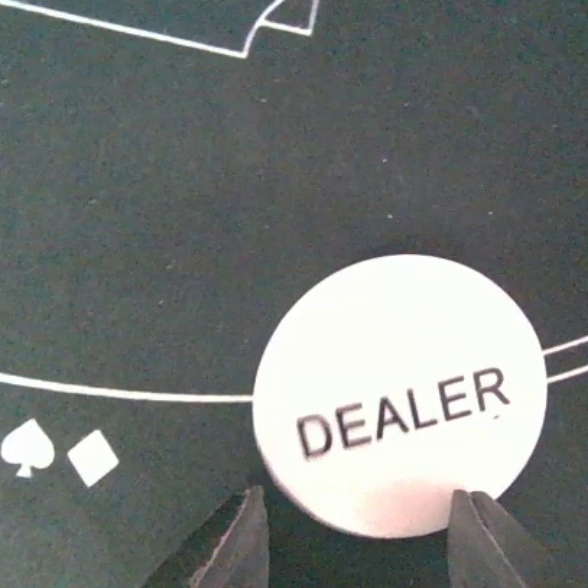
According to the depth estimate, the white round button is 9.1 cm from the camera.
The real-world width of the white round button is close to 4.8 cm.
